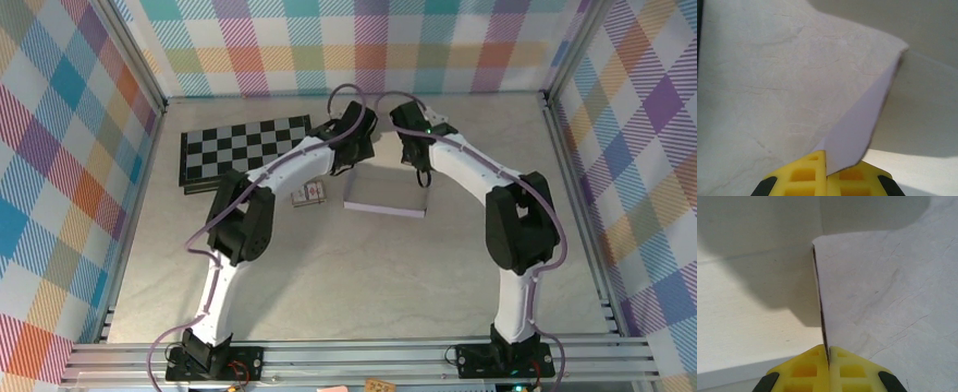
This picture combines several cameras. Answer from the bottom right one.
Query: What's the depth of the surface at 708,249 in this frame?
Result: 20.7 centimeters
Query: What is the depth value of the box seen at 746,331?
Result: 19.0 centimeters
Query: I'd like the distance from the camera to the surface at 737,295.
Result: 19.7 centimeters
